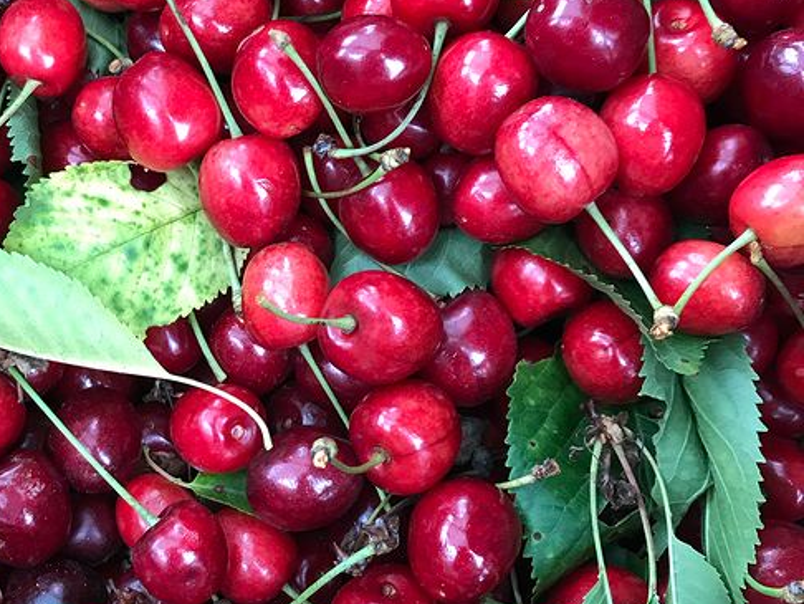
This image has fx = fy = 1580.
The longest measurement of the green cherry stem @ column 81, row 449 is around 37 millimetres.
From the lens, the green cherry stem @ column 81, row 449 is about 277 millimetres away.
